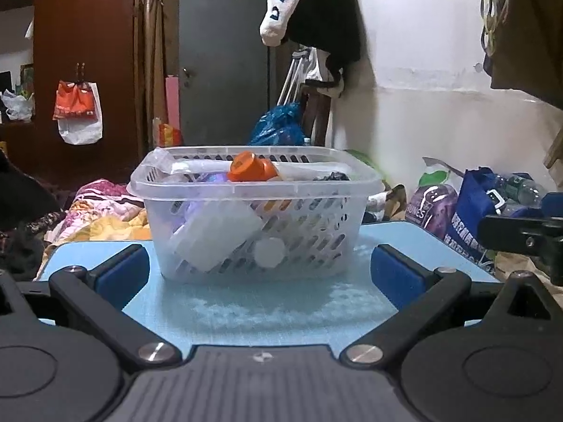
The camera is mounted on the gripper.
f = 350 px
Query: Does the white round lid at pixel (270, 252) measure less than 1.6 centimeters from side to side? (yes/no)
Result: no
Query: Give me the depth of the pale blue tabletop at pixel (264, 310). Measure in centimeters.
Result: The pale blue tabletop at pixel (264, 310) sits about 35.5 centimeters away.
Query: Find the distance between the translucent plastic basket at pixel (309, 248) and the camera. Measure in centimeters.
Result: I'd estimate 40.1 centimeters.
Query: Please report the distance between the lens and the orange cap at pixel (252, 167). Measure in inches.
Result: It's roughly 15.1 inches from the lens.
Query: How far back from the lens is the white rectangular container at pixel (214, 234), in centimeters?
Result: Estimated at 38.0 centimeters.
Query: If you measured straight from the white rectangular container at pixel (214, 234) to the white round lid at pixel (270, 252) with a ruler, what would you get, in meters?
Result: They're about 0.068 meters apart.
